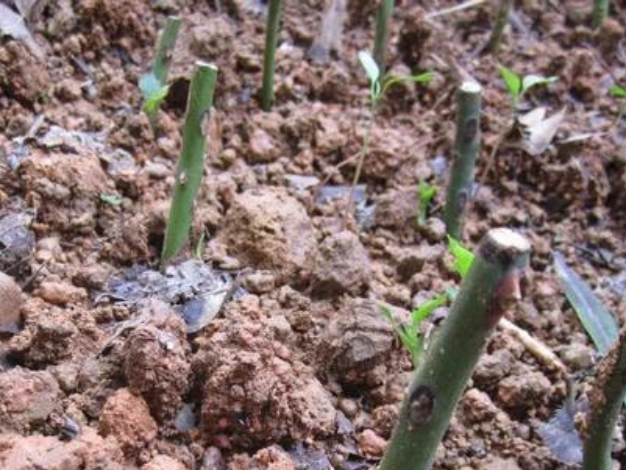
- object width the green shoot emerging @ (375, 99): 2.3 cm
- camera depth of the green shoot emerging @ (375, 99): 45.2 cm
